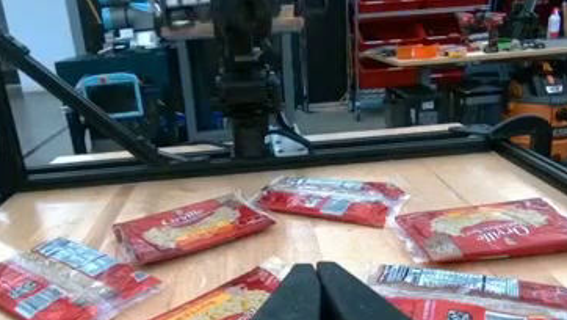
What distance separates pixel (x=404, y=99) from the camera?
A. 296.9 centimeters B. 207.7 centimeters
A.

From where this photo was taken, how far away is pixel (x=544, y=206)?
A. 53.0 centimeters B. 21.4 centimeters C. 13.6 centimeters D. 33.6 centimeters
A.

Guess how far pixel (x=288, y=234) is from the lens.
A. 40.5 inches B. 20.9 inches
B.

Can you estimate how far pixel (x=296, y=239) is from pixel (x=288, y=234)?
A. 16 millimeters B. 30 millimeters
A.

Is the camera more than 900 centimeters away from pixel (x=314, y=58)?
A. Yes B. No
B.

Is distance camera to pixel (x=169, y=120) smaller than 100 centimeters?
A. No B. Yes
A.

